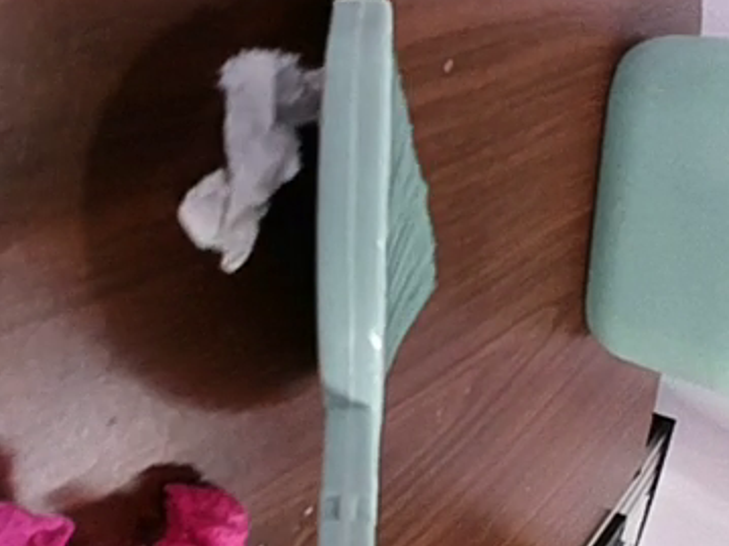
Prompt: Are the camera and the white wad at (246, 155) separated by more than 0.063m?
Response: yes

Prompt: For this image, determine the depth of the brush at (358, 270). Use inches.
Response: Somewhere near 3.8in.

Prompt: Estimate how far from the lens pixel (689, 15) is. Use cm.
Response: Around 42.0cm.

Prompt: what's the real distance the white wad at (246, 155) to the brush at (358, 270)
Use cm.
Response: Roughly 6.4cm.

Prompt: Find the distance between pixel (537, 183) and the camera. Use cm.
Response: Looks like 27.9cm.

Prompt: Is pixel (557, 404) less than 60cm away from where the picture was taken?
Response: yes

